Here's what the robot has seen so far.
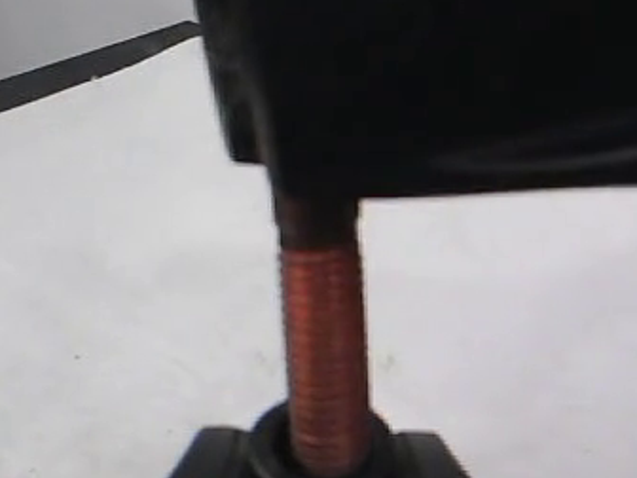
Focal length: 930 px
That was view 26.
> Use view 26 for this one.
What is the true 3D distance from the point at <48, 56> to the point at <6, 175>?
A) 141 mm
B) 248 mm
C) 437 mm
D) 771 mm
C) 437 mm
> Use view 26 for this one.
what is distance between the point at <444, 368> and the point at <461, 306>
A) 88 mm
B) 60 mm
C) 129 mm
B) 60 mm
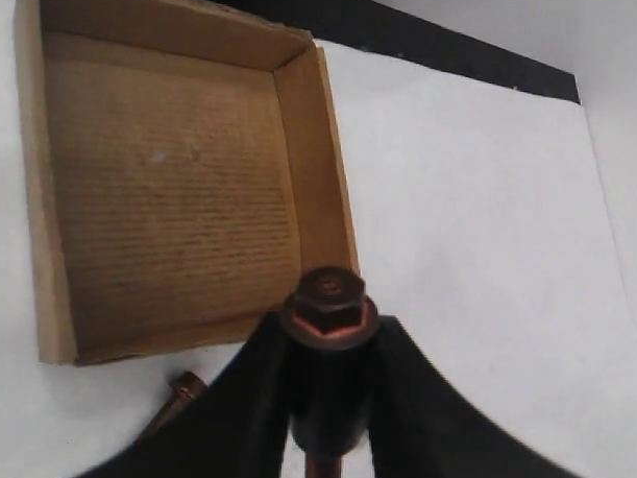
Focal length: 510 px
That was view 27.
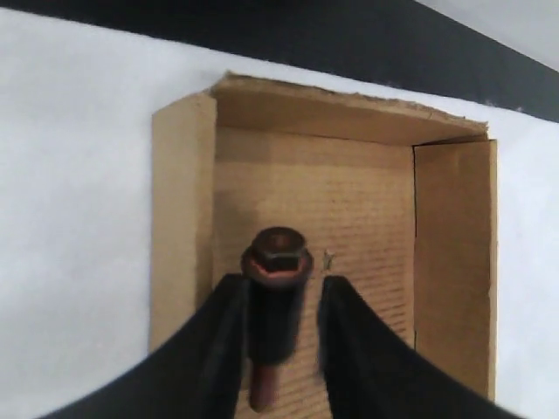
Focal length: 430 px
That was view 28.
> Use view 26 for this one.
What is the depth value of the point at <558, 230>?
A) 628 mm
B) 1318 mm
A) 628 mm
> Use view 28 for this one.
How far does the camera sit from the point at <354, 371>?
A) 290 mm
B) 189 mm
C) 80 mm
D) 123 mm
C) 80 mm
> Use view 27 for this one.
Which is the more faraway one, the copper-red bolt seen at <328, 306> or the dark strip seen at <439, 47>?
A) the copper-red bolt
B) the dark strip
B) the dark strip
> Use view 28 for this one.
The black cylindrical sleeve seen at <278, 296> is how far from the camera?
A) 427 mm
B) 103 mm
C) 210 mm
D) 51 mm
B) 103 mm
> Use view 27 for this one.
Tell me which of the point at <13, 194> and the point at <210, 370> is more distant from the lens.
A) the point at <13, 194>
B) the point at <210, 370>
B) the point at <210, 370>
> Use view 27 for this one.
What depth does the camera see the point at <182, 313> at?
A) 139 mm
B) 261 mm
B) 261 mm
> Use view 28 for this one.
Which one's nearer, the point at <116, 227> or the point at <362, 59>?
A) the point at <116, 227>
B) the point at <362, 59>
A) the point at <116, 227>
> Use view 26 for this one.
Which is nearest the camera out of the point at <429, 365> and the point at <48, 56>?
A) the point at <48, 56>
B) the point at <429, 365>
B) the point at <429, 365>
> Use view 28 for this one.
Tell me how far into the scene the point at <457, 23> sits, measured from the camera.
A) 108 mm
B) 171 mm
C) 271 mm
C) 271 mm
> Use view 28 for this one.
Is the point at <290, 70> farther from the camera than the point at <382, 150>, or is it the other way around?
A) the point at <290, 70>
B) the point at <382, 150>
B) the point at <382, 150>
